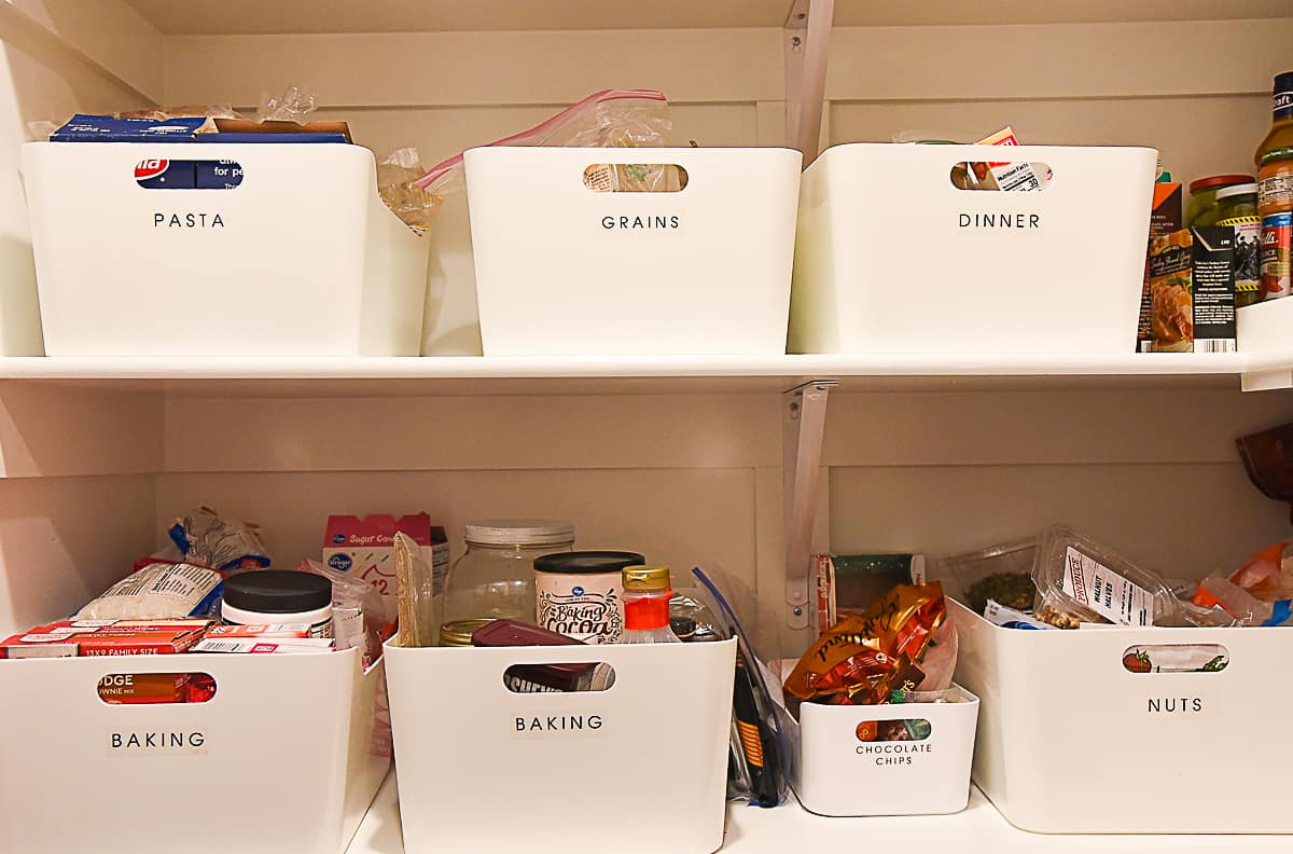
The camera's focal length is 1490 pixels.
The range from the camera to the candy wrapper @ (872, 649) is 115 centimeters.
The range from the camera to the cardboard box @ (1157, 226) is 119 centimeters.
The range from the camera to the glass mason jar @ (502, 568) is 123 centimeters.
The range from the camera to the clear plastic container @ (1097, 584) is 117 centimeters.
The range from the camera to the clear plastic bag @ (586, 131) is 119 centimeters.
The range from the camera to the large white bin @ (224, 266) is 108 centimeters.
